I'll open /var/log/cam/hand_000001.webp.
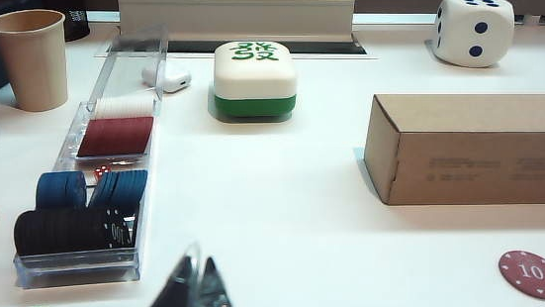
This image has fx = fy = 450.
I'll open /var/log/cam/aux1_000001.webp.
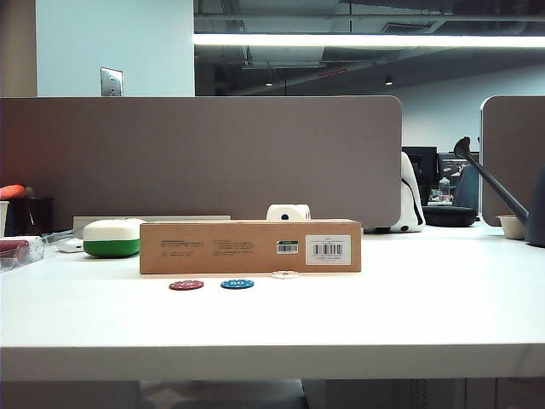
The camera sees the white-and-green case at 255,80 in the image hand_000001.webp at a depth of 447mm.
